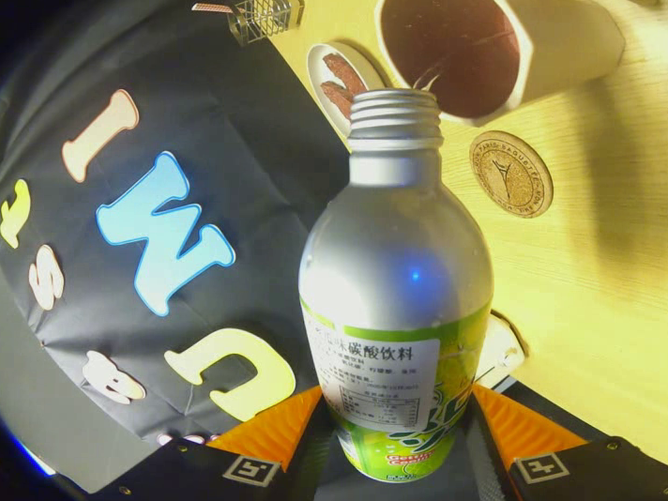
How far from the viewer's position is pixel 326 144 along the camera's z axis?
0.685 meters

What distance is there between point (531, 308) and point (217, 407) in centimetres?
88.2

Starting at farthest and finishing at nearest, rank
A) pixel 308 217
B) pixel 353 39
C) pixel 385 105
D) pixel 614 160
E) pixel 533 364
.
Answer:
pixel 308 217
pixel 533 364
pixel 353 39
pixel 614 160
pixel 385 105

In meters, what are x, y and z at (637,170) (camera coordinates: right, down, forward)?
(0.160, -0.056, 0.100)

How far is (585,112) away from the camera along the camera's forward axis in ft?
0.365

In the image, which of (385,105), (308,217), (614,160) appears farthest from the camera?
(308,217)

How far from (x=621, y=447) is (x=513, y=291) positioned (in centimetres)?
31.4

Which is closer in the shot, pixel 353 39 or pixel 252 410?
pixel 353 39

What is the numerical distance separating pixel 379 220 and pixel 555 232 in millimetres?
207

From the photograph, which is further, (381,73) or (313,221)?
(313,221)

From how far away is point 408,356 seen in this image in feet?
0.253

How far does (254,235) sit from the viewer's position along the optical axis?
2.305 ft

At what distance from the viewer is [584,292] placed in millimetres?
204

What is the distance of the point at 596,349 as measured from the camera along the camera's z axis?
222mm

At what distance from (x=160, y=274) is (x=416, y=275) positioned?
79.2 centimetres

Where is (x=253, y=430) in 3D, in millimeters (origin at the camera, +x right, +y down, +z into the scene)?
(-35, 77, 97)

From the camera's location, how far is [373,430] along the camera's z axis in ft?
0.312

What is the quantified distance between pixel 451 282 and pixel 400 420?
61mm

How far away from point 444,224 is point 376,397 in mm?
64

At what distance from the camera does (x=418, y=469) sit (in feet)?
0.350

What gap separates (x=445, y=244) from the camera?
7.5 centimetres

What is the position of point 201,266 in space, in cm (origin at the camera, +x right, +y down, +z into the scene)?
(-32.9, 4.1, 70.6)
